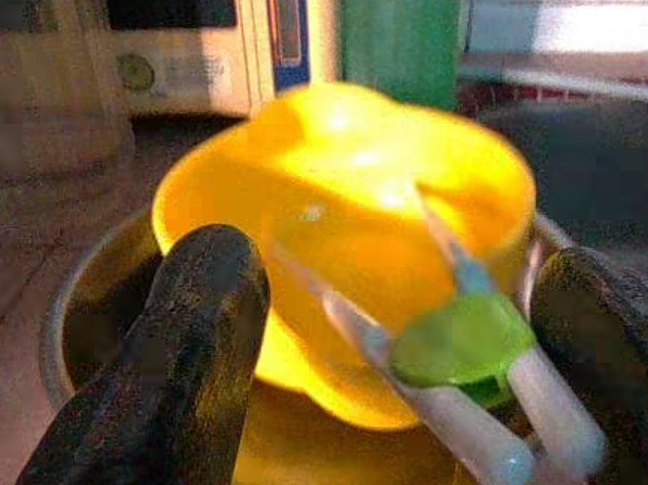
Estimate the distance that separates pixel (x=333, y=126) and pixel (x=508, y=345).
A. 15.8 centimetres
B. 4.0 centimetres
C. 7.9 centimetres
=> A. 15.8 centimetres
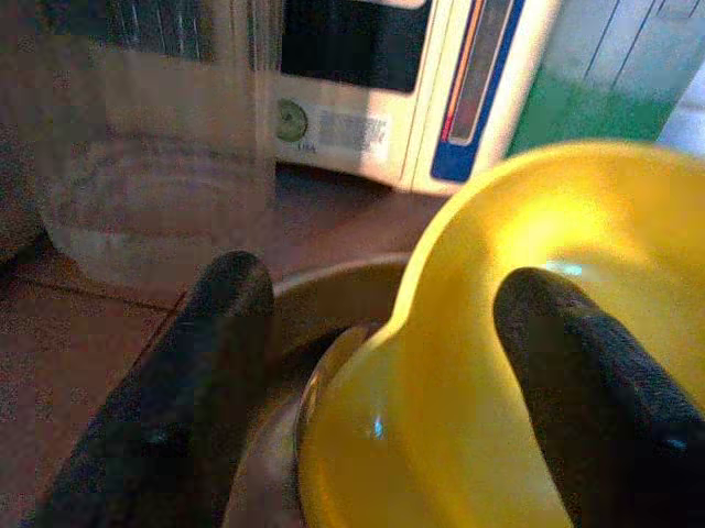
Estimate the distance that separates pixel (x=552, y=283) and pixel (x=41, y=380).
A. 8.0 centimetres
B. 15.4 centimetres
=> B. 15.4 centimetres
